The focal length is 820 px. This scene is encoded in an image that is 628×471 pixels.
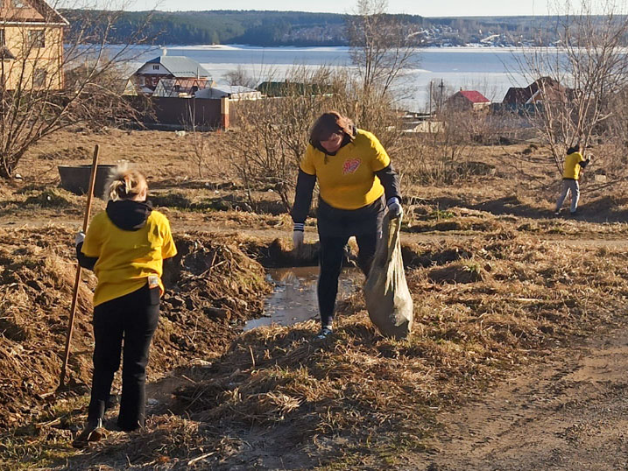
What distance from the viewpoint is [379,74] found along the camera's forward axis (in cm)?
4083

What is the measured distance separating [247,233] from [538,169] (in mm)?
19323

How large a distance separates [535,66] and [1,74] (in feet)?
44.9

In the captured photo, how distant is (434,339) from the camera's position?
20.8ft

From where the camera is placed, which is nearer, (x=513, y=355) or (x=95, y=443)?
(x=95, y=443)

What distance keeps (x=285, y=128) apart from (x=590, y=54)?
10.1 meters

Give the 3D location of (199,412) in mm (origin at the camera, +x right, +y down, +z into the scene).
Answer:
(-747, 1155, 5384)

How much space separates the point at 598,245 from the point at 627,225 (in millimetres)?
3028

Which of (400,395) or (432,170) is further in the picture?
(432,170)

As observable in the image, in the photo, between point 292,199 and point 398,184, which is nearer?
point 398,184

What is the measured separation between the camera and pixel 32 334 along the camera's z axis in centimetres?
674

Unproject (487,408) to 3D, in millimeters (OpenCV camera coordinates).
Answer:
(1098, 1096, 5205)

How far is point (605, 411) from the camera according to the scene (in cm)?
512

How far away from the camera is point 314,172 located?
237 inches

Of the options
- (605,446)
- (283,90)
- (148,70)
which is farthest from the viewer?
(148,70)

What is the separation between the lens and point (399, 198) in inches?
236

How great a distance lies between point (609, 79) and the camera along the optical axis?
21935 millimetres

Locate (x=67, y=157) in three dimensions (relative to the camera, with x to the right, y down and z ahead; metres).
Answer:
(-7.95, -2.52, 26.67)

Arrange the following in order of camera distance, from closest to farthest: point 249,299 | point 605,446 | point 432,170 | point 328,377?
point 605,446 → point 328,377 → point 249,299 → point 432,170

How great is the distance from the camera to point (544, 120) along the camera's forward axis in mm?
22291

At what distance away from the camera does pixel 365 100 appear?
16.2m

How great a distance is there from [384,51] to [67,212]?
35269 millimetres

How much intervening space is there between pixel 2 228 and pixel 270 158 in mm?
6525
